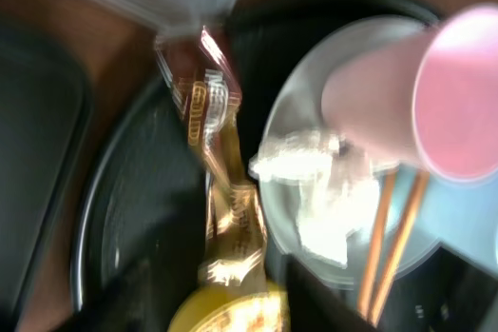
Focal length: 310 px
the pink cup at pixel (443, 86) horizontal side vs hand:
Right
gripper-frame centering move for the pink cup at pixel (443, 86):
Right 12.2 centimeters and up 3.6 centimeters
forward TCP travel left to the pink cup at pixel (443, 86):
9.5 centimeters
